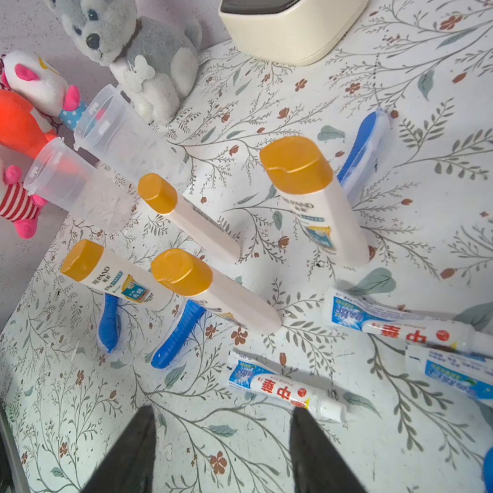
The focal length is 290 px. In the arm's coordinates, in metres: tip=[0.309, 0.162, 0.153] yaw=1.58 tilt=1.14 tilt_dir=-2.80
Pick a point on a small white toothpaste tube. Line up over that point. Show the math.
Small white toothpaste tube: at (288, 393)
Spot straight below the gripper: (349, 443)
Gap right in the image: about -0.031 m
Gap up in the image: about 0.028 m
Image right, in the arm's axes = (cos(yaw), sin(yaw)) = (cos(1.58), sin(1.58)) = (-0.009, 1.000)
Image up, in the arm's axes = (-sin(yaw), cos(yaw)) = (-1.000, -0.009)
Move = gap right * image right + gap up * image up = -0.031 * (-0.009, 1.000) + 0.028 * (-1.000, -0.009) = (-0.028, -0.031) m
Goal = tip + move = (0.309, 0.162) + (-0.028, -0.031) = (0.281, 0.131) m
Length of the move = sqrt((-0.028)^2 + (-0.031)^2) = 0.042 m
Lined up already (within 0.02 m)? 0.042 >= 0.02, so no
